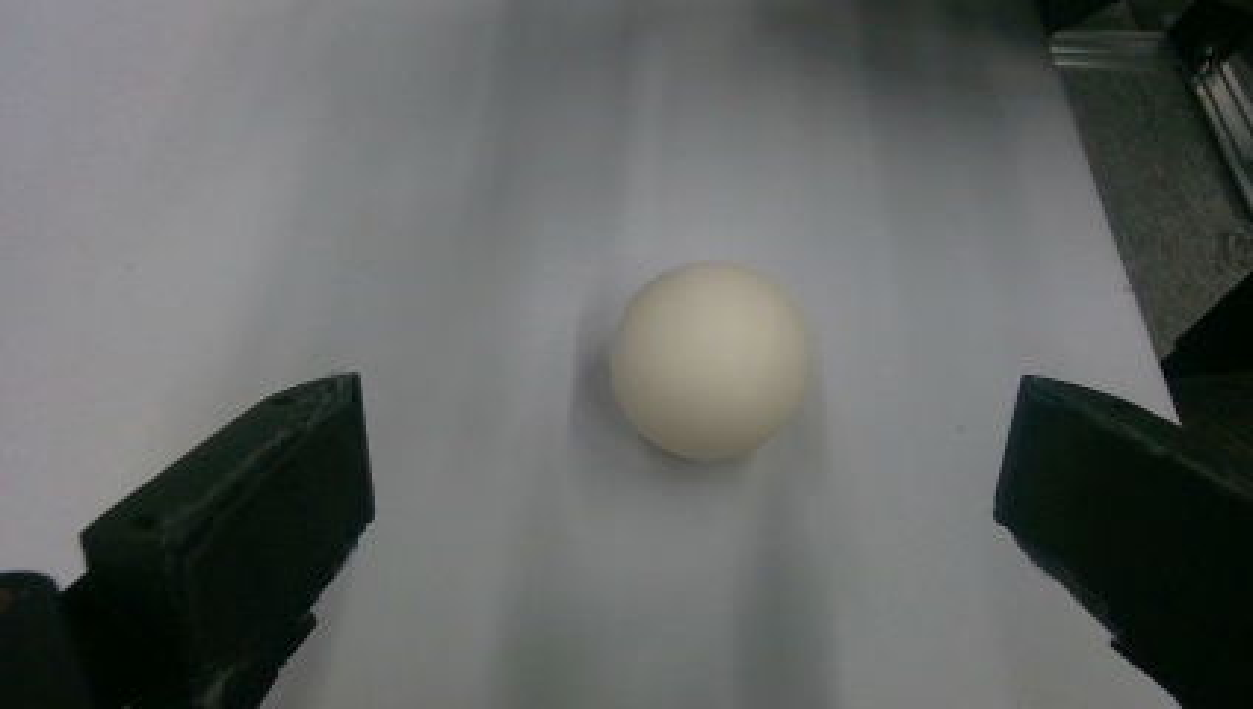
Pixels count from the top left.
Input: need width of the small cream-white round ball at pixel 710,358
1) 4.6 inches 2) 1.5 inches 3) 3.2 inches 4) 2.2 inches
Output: 2)
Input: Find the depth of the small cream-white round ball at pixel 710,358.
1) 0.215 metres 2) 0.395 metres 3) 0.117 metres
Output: 3)
